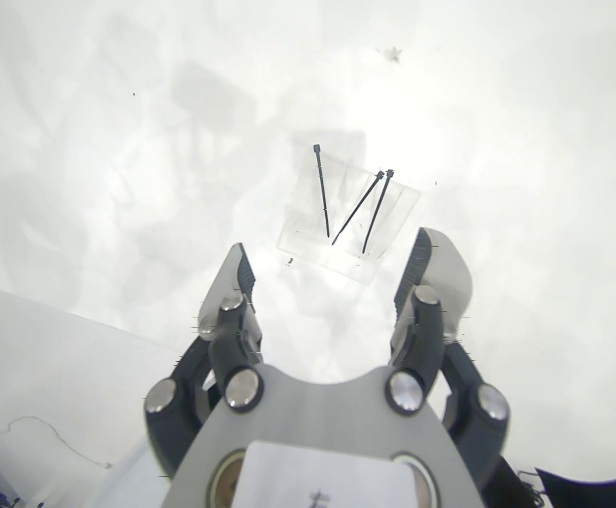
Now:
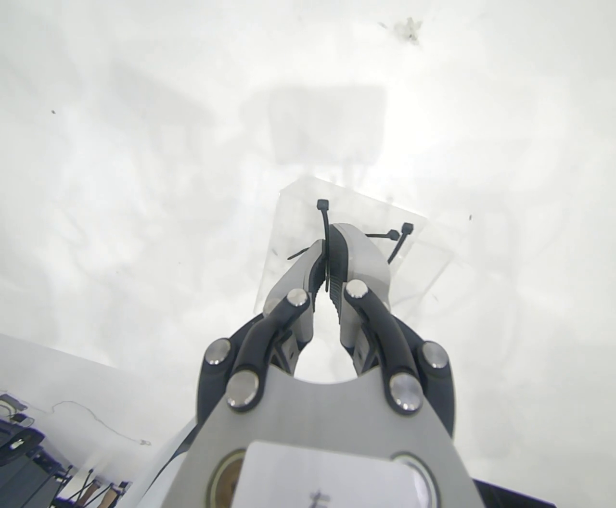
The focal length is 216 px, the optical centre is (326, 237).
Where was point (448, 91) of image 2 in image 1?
[418, 94]
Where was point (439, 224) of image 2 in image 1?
[414, 188]
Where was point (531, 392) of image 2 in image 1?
[489, 336]
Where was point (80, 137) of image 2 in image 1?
[149, 114]
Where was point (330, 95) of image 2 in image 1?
[341, 92]
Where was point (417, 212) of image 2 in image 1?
[399, 179]
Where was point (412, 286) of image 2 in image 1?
[396, 239]
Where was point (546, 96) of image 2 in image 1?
[478, 100]
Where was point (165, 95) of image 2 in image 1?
[224, 86]
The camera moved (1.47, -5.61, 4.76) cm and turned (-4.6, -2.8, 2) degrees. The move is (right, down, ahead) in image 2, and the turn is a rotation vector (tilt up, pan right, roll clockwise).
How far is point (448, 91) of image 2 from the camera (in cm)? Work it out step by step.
In image 1: (418, 94)
Lens distortion: small
With the camera's turn undone = (418, 94) rotated by (4.6, 2.8, -2) degrees = (431, 60)
Shift in y = 60 − 91 = -31 px
Pixels from centre = 60 − 237 = -177 px
Depth = (focal length × move down − pixels from centre × move ahead) / shift = (216 × (-5.61) − (-177) × 4.76) / (-31) = (-1211.76 − (-842.52)) / (-31) = -369.24 / (-31) = 11.9 cm
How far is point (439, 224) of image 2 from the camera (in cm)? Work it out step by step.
In image 1: (414, 188)
Lens distortion: small
With the camera's turn undone = (414, 188) rotated by (4.6, 2.8, -2) degrees = (427, 165)
Shift in y = 165 − 224 = -59 px
Pixels from centre = 165 − 237 = -72 px
Depth = (focal length × move down − pixels from centre × move ahead) / shift = (216 × (-5.61) − (-72) × 4.76) / (-59) = (-1211.76 − (-342.72)) / (-59) = -869.04 / (-59) = 14.7 cm
